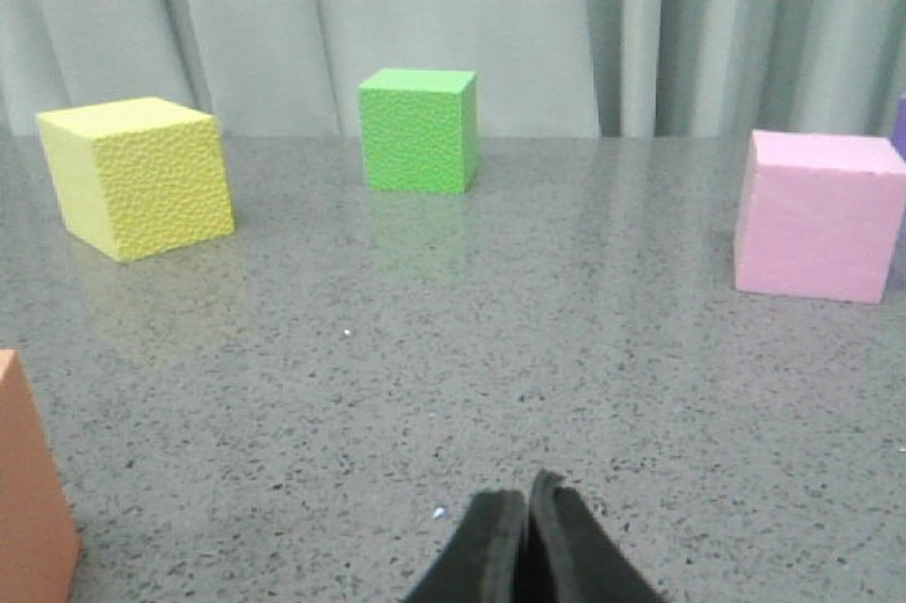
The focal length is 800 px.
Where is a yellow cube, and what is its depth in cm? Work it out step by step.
Pixel: (139, 174)
Opposite edges: (56, 192), (225, 161)
Size in pixels = √((225 − 56)² + (192 − 161)²) = 172 px
Real size ≈ 8.5 cm
Distance = focal length × real size / size in pixels = 800 × 8.5 / 172 = 39.5 cm
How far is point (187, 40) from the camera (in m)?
0.569
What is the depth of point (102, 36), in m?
0.547
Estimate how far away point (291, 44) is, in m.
0.565
